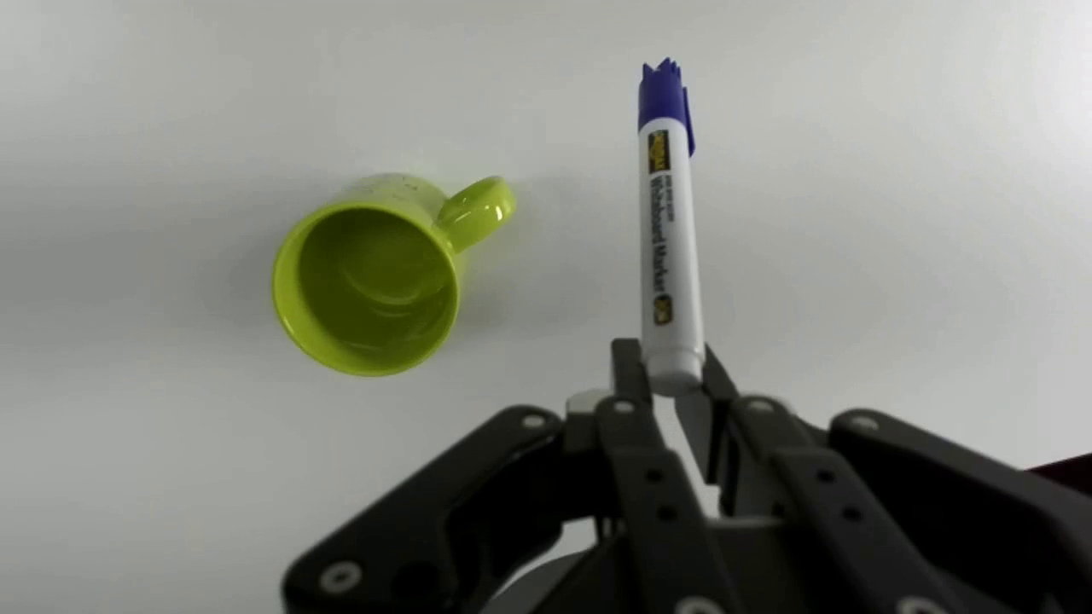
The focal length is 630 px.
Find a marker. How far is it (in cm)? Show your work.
Pixel: (669, 247)
Endpoints: (639, 229), (695, 226)
Size in the image = √((695 - 639)² + (229 - 226)²) = 56 px
Real size ≈ 1.5 cm
Distance = focal length × real size / size in the image = 630 × 1.5 / 56 = 16.9 cm
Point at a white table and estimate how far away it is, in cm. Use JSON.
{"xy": [896, 255], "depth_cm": 40.3}
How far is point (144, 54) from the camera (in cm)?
33.1
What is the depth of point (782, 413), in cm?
12.7
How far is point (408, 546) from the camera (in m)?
0.089
